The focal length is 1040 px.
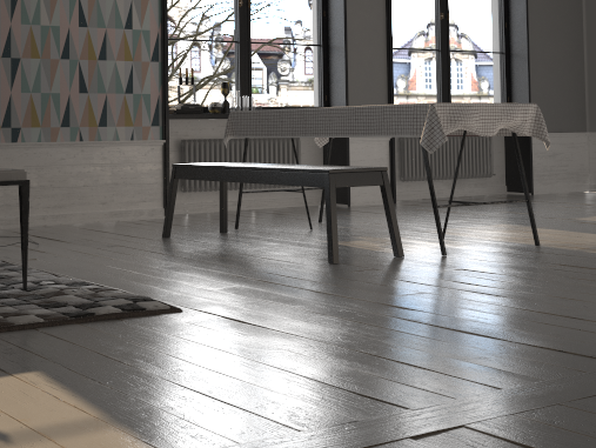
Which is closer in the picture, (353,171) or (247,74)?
(353,171)

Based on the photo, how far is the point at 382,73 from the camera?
919 cm

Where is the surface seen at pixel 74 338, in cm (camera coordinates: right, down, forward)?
(-71, 36, 334)

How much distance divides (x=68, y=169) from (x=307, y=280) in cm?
332

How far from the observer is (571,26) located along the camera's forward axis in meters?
10.7

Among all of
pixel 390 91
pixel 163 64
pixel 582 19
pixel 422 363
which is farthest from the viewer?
pixel 582 19

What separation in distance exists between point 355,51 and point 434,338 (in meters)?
5.90

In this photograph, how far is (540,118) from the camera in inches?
231

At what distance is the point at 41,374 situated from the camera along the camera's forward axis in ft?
9.34

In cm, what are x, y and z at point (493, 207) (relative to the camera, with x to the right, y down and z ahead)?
(159, -15, 879)

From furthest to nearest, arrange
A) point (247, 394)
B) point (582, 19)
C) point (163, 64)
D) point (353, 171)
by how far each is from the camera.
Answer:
point (582, 19), point (163, 64), point (353, 171), point (247, 394)

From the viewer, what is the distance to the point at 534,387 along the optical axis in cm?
274

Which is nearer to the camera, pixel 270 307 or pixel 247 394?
pixel 247 394

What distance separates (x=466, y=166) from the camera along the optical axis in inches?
399

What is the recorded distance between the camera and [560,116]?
34.9 feet

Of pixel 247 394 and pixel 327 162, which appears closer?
pixel 247 394

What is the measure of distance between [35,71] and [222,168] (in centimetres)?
205

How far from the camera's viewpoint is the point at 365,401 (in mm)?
2603

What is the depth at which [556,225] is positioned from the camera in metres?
7.19

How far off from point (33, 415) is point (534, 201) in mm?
7510

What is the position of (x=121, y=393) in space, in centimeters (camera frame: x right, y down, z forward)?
(-44, 42, 266)

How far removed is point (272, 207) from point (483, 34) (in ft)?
156

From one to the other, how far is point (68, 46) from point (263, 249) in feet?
8.41
